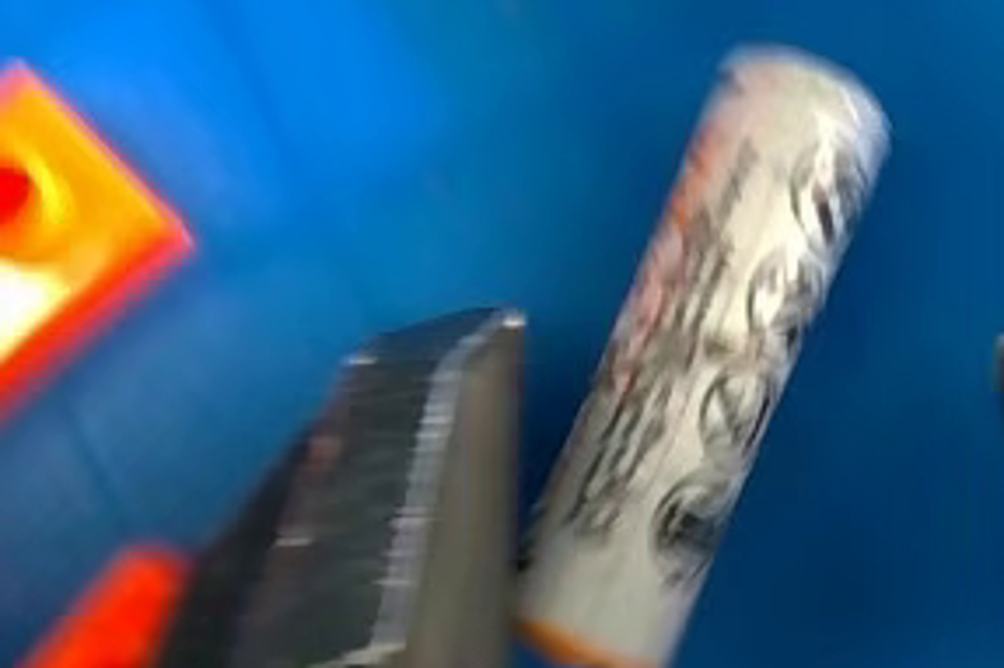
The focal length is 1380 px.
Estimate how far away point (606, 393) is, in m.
0.115
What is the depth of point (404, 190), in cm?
12.8
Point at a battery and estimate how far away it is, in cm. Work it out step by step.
Position in the image: (792, 141)
Edge pixels: (571, 665), (823, 65)
Size in the image = sqrt((823 - 571)**2 + (665 - 65)**2) = 651 px
Actual size ~ 5.3 cm
Depth = focal length * actual size / size in the image = 1380 * 5.3 / 651 = 11.2 cm
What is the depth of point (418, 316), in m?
0.126
